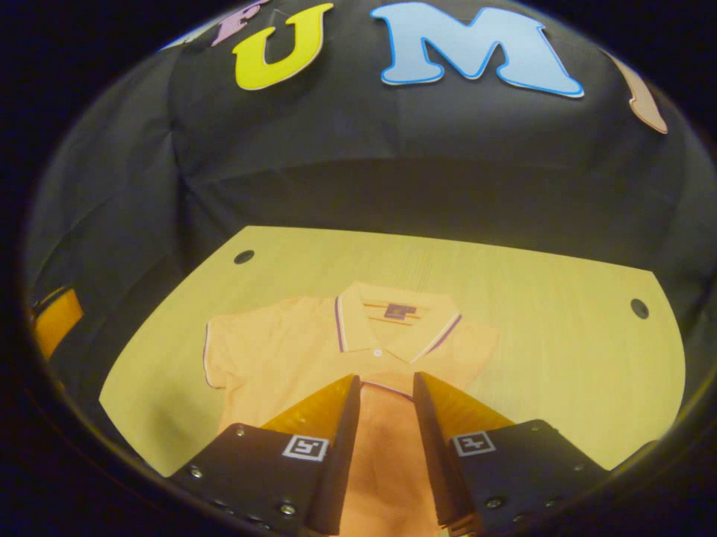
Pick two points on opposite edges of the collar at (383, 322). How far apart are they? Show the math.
Actual span ≈ 15.9 cm
Opposite edges: (335, 315), (450, 332)
Span in the image = √((450 − 335)² + (332 − 315)²) = 116 px
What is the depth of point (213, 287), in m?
0.413
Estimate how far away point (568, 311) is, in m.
0.287
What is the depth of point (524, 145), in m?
0.296
